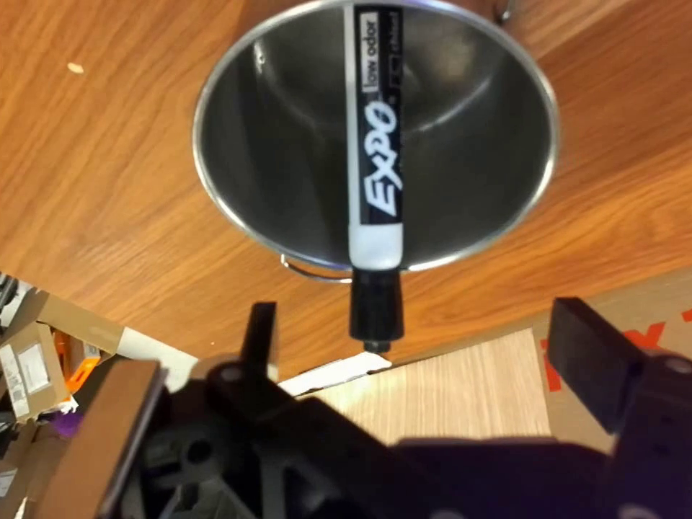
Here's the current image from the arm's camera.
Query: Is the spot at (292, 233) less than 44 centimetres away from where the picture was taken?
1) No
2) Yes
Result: 2)
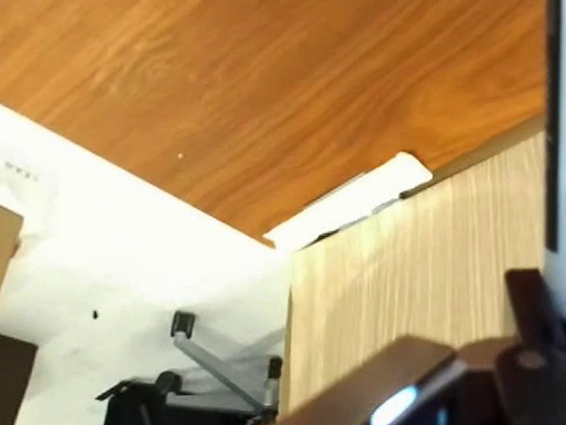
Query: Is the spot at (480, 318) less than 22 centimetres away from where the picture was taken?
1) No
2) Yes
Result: 1)
